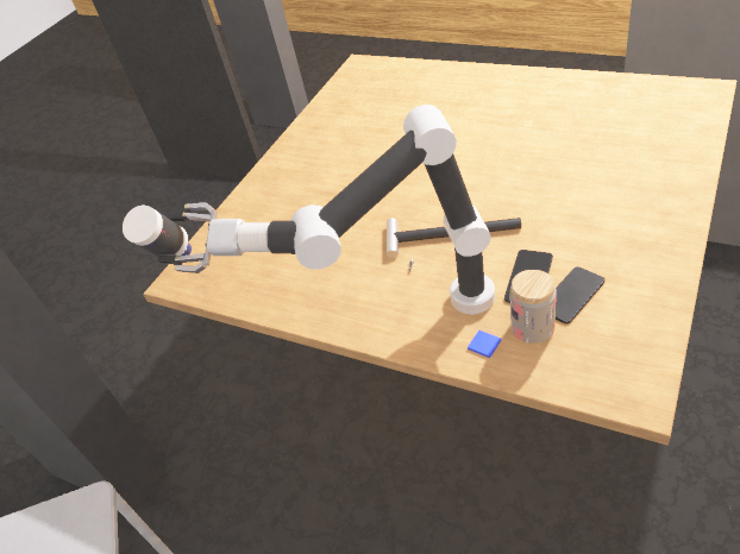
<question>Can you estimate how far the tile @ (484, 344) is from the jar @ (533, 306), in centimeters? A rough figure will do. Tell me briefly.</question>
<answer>Measured point to point, the jar @ (533, 306) and the tile @ (484, 344) are 14 cm apart.</answer>
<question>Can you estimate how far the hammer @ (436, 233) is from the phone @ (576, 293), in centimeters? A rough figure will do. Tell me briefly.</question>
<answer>Measured point to point, the phone @ (576, 293) and the hammer @ (436, 233) are 35 cm apart.</answer>
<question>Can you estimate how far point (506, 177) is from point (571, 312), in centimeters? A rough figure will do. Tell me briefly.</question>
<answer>Measured point to point, point (571, 312) and point (506, 177) are 47 cm apart.</answer>
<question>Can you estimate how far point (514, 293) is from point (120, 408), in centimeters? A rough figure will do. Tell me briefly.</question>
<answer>Measured point to point, point (120, 408) and point (514, 293) are 136 cm apart.</answer>
